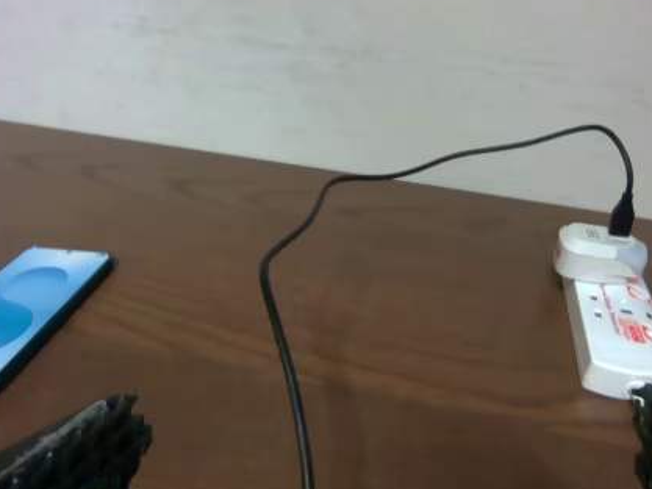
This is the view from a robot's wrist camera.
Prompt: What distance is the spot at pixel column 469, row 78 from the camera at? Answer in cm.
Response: approximately 54.8cm

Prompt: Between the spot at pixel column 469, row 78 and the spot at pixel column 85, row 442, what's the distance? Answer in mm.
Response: approximately 549mm

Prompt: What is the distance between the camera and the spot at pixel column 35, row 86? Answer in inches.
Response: approximately 27.5in

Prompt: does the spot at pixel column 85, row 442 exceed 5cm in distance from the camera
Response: yes

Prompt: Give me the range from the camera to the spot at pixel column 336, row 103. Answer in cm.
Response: approximately 60.1cm

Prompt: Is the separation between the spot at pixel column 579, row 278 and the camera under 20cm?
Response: no

